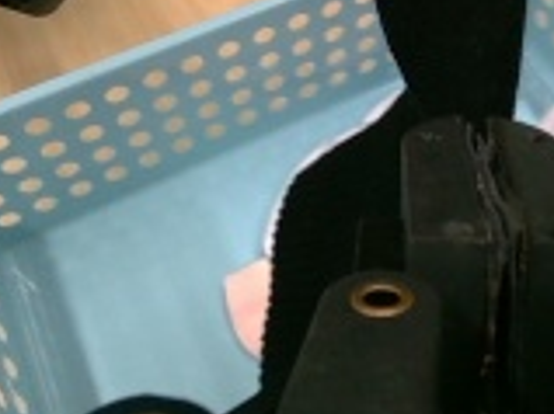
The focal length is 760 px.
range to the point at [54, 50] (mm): 399
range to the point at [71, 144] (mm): 307
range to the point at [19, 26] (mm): 409
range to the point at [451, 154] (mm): 97
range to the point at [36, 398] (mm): 311
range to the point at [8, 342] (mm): 312
